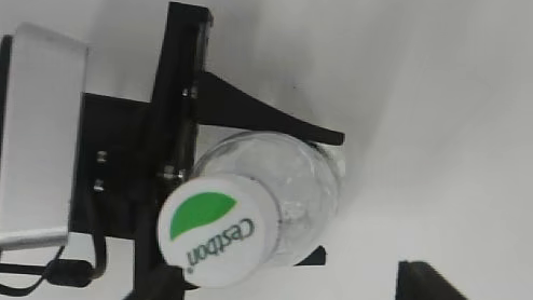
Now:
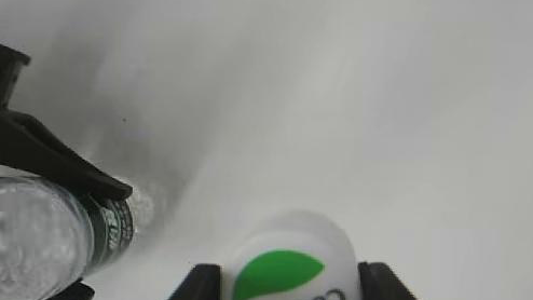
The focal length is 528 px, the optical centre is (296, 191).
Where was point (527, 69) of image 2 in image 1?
out of view
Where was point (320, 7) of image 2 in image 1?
out of view
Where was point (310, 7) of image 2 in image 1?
out of view
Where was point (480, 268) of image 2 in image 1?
out of view
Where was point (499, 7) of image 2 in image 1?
out of view
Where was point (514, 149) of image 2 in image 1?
out of view
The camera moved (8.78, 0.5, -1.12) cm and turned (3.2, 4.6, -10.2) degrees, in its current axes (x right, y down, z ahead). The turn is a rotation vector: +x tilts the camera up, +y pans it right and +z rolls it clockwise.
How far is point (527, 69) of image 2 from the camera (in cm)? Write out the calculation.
In image 1: out of view, so can't triangulate
Depth ≈ 29.8 cm
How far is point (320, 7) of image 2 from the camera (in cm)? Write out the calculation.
In image 1: out of view, so can't triangulate
Depth ≈ 31.4 cm
